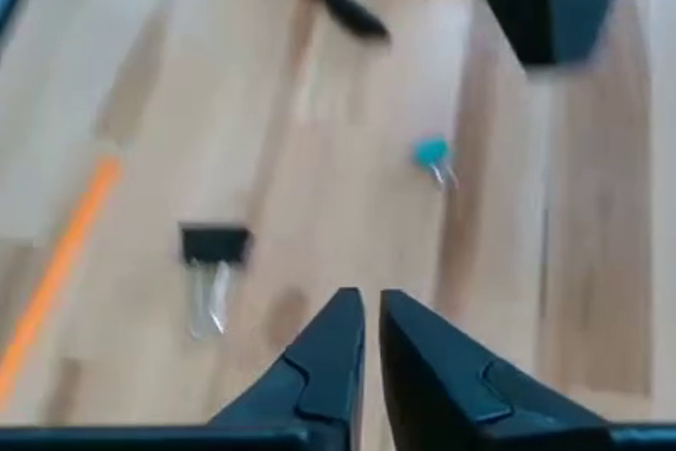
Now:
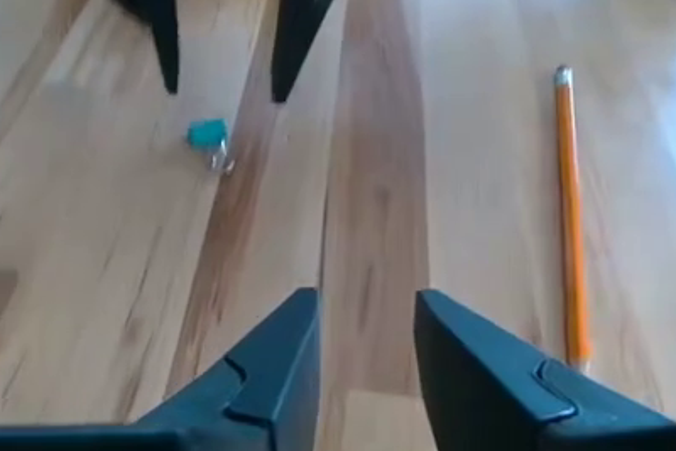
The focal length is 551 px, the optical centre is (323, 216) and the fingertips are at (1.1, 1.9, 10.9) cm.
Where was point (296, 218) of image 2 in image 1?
[517, 226]
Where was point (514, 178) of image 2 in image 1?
out of view
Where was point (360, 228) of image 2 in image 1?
[581, 232]
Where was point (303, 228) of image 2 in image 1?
[524, 236]
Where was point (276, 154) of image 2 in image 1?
[493, 164]
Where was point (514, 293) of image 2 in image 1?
out of view
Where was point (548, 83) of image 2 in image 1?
out of view
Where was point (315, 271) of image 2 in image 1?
[537, 277]
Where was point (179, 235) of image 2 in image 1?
[418, 252]
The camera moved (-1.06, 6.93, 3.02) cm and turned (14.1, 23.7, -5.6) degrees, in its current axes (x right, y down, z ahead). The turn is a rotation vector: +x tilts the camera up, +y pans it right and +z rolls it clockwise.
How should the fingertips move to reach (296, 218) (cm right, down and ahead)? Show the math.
In image 1: (517, 226)
Lens distortion: small
Without the rotation = (517, 226) rotated by (-14.1, -23.7, 5.6) degrees = (275, 370)
Shift in y = 370 - 218 = 152 px
Pixels from centre = 370 - 216 = 154 px
Depth = (focal length · move down - pixels from centre · move ahead) / shift = (551 · 6.93 - 154 · 3.02) / 152 = (3818.43 - 465.08) / 152 = 3353.35 / 152 = 22.1 cm
Right of the camera = (x - centre x) · depth / focal length = (296 - 323) · 22.1 / 551 = -1.1 cm
Down from the camera = (y - centre y) · depth / focal length = (218 - 216) · 22.1 / 551 = 0.1 cm
Offset = (right, down, depth) - fingertips = (-1.1, 0.1, 22.1) - (1.1, 1.9, 10.9) = (-2.2, -1.8, 11.2) cm
Would closing now pinch that exact spot? no
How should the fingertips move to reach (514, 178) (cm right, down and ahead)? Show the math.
In image 1: out of view, so can't triangulate
Estimated depth ≈ 25.4 cm
Right of the camera = (x - centre x) · depth / focal length = (514 - 323) · 25.4 / 551 = 8.8 cm
Down from the camera = (y - centre y) · depth / focal length = (178 - 216) · 25.4 / 551 = -1.8 cm
Offset = (right, down, depth) - fingertips = (8.8, -1.8, 25.4) - (1.1, 1.9, 10.9) = (7.7, -3.7, 14.5) cm
Would closing now pinch that exact spot? no
